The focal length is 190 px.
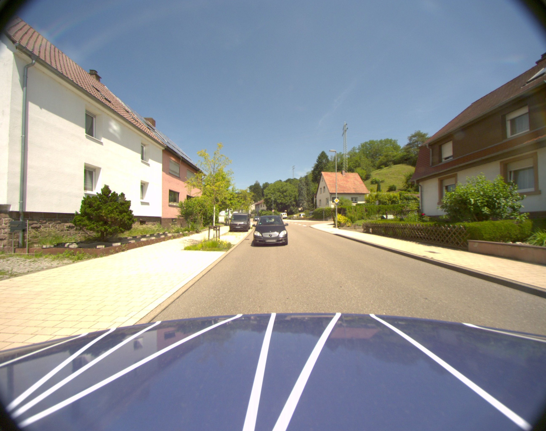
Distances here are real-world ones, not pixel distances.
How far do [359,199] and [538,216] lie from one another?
114ft

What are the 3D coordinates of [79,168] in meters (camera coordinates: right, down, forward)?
(-8.87, -2.23, 8.74)

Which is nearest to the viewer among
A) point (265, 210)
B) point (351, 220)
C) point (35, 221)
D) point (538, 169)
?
point (35, 221)

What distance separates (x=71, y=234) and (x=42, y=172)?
109 inches

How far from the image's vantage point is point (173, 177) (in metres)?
17.1

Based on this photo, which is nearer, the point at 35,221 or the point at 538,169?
the point at 35,221

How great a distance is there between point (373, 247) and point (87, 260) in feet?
36.5

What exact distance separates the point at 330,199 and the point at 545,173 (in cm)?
3315

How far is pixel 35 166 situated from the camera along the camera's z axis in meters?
7.12

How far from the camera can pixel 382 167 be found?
6975cm

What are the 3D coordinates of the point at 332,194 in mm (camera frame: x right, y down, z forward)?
(12291, -4893, 40675)

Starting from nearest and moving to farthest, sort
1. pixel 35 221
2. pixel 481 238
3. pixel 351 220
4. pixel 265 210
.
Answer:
pixel 481 238, pixel 35 221, pixel 351 220, pixel 265 210

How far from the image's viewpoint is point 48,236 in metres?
6.97

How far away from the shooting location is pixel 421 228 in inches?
350

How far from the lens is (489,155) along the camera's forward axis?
31.1 feet

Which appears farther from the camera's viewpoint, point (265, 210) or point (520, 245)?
point (265, 210)

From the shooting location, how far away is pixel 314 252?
8.46m

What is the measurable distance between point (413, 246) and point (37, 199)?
15342 mm

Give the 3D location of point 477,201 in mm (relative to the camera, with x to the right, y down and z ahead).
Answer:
(7275, -580, 6872)

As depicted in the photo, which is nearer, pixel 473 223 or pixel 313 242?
pixel 473 223

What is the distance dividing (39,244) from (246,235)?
10.9m

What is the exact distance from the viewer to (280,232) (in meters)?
10.4

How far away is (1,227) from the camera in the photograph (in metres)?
6.42
